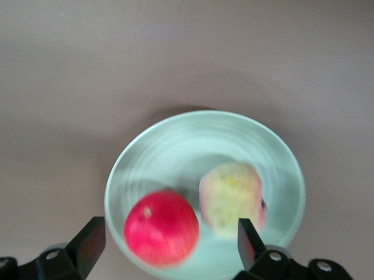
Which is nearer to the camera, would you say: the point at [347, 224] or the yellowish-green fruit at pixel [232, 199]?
yellowish-green fruit at pixel [232, 199]
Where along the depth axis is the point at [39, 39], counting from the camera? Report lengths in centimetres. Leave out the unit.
22.2
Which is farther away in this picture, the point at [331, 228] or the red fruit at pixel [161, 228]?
point at [331, 228]
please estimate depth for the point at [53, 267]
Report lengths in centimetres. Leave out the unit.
9.8
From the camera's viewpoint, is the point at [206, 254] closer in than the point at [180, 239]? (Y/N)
N.
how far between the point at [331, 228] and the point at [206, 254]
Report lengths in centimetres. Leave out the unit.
16.7
